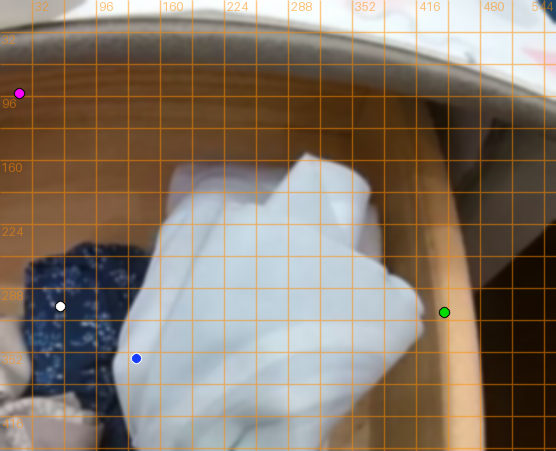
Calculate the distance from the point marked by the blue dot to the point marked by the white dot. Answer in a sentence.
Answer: In the real scene, the point marked by the blue dot and the point marked by the white dot are separated by 8.9 cm, point to point.
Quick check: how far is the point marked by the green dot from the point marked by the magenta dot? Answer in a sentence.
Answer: The 3D distance between the point marked by the green dot and the point marked by the magenta dot comes to 27.2 cm.
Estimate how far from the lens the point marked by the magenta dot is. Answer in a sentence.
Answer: The camera sees the point marked by the magenta dot at a depth of 26.5 cm.
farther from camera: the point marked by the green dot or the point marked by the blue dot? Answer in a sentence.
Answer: Of the pair the point marked by the green dot and the point marked by the blue dot, the one farther out is the point marked by the green dot.
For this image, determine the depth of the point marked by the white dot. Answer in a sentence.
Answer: The point marked by the white dot has a depth from the camera of 16.4 cm.
